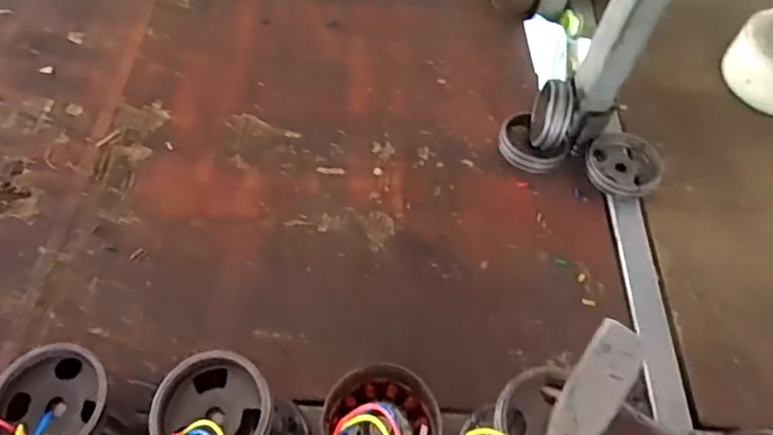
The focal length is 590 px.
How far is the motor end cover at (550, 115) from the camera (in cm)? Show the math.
Edge pixels: (556, 79), (547, 150)
Real size ≈ 9.3 cm
Size in pixels = sqrt((556 - 547)^2 + (150 - 79)^2) = 72 px
Depth = focal length * real size / size in pixels = 590 * 9.3 / 72 = 76.2 cm
